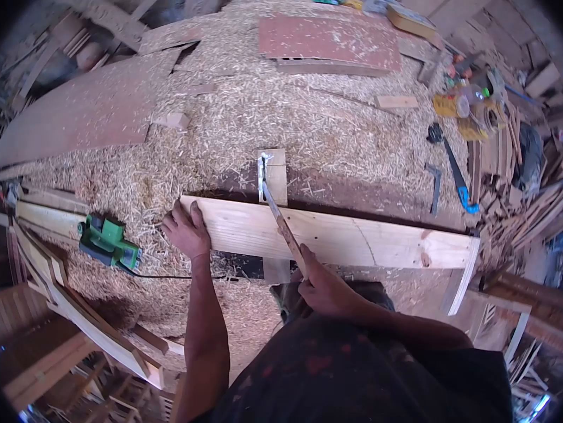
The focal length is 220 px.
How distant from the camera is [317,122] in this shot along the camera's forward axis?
654mm

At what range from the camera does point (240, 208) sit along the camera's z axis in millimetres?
554

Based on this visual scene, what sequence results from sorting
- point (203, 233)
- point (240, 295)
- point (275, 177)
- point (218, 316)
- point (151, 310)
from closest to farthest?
point (218, 316) → point (203, 233) → point (275, 177) → point (151, 310) → point (240, 295)

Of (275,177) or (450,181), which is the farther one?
(450,181)

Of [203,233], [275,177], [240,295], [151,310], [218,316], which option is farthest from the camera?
[240,295]

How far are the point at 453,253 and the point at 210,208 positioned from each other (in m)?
0.88

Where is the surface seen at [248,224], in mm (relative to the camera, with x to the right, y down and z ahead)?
(-85, 34, 555)

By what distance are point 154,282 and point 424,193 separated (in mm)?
1033

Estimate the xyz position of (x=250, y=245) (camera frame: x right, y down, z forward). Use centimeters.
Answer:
(-8.2, 8.8, 56.1)

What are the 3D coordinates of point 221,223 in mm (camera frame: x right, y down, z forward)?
(-156, 30, 546)

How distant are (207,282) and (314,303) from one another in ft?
0.87

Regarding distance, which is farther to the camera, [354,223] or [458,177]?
[458,177]

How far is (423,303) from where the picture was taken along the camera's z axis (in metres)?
1.50

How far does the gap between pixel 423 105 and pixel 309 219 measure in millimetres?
635

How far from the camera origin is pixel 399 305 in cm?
155.2

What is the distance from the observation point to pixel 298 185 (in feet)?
2.18

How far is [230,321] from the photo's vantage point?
46.55 inches

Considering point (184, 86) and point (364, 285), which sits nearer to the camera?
point (184, 86)

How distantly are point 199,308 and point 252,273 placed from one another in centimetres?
28.1

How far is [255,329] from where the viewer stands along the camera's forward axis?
1.36 metres

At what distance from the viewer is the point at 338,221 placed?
58.2cm

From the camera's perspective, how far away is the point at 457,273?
2.328 feet

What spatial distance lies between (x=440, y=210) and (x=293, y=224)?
630 millimetres
